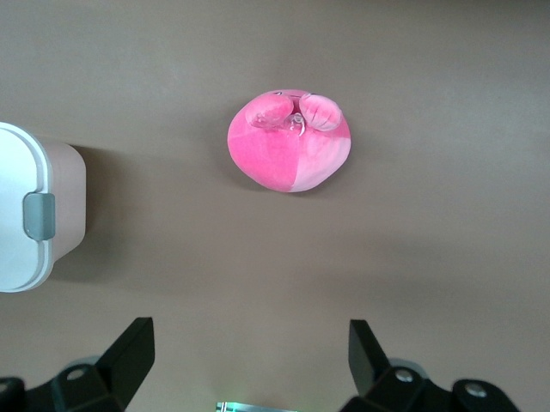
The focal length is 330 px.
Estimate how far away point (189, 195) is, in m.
0.600
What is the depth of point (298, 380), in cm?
66.8
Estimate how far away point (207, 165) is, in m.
0.589
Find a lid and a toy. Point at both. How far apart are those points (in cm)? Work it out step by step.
Lid: at (27, 202), depth ≈ 44.2 cm
Toy: at (289, 139), depth ≈ 43.1 cm
Gap in the image plane ≈ 36.0 cm
Depth gap = 44.2 - 43.1 = 1.1 cm
Total distance = sqrt(gap in the image plane^2 + depth gap^2) = sqrt(36.0^2 + 1.1^2) = 36.0 cm
